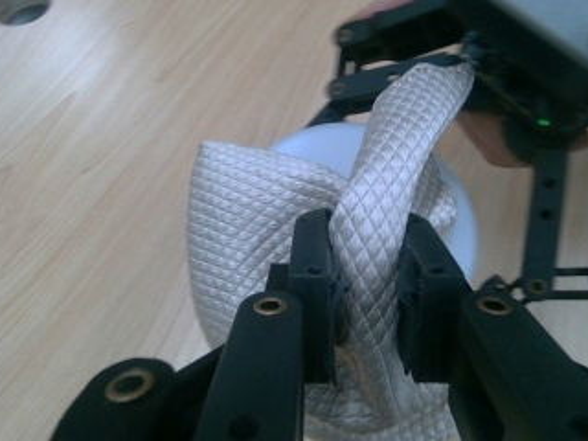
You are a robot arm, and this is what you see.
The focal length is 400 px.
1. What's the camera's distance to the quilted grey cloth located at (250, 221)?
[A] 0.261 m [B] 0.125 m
B
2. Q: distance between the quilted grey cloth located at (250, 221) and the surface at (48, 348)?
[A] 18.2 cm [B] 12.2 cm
A
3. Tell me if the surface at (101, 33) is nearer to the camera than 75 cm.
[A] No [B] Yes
B
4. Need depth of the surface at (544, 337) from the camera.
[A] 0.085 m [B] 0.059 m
B
